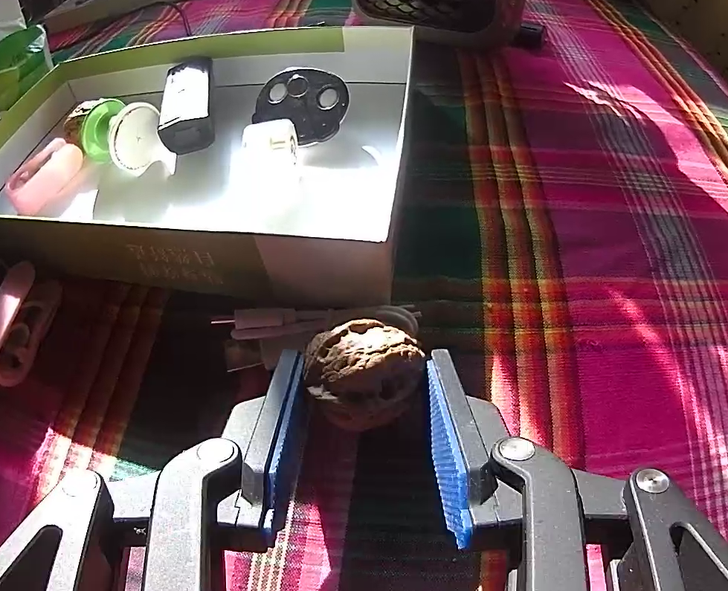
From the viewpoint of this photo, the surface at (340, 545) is 4.4 in away.
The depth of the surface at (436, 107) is 8.6 in.
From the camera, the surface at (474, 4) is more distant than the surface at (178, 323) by 2.5 in.
